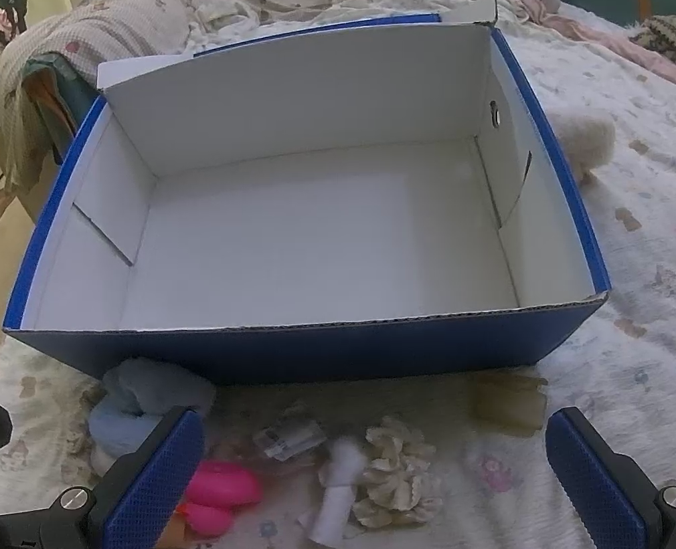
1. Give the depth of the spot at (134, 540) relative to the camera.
approx. 65 mm
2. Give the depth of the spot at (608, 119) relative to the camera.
approx. 294 mm
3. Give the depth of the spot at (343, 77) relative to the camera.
approx. 304 mm
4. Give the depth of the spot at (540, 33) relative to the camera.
approx. 776 mm
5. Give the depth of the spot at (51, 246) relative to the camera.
approx. 237 mm
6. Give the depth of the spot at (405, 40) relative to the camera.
approx. 271 mm
